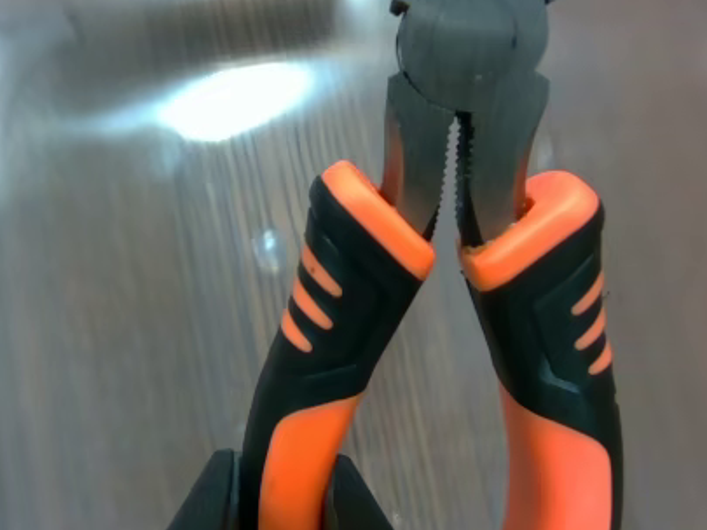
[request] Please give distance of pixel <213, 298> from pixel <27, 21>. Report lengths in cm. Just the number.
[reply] 9.8
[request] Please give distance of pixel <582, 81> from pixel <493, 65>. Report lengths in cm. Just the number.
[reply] 12.5
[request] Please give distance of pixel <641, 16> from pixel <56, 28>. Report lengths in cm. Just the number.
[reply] 17.6
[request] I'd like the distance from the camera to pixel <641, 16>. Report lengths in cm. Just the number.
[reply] 18.5
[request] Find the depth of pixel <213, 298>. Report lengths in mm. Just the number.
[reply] 154
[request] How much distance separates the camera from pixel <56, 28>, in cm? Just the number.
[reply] 15.5
